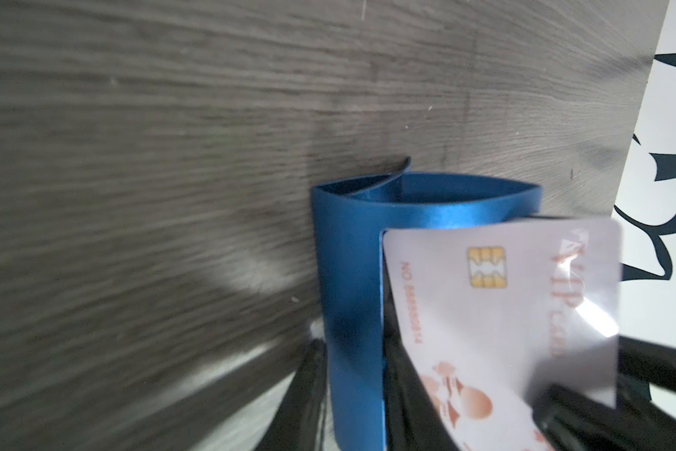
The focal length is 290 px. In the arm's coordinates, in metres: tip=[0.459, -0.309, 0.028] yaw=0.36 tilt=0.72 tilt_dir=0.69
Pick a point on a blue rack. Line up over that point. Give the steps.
Blue rack: at (349, 249)
Spot straight below the gripper: (346, 362)
Offset right in the picture: about -0.005 m
Offset up in the picture: about 0.041 m
Picture right, in the arm's axes = (cos(yaw), sin(yaw)) = (cos(0.36), sin(0.36)) = (0.936, 0.352)
Picture up, in the arm's axes = (-sin(yaw), cos(yaw)) = (-0.352, 0.936)
Move = offset right * picture right + offset up * picture up = -0.005 * (0.936, 0.352) + 0.041 * (-0.352, 0.936) = (-0.019, 0.037) m
Goal = tip + move = (0.459, -0.309) + (-0.019, 0.037) = (0.440, -0.272) m
Length of the move = sqrt((-0.019)^2 + 0.037^2) = 0.042 m
Lined up to begin with (within 0.02 m)? 0.042 >= 0.02, so no
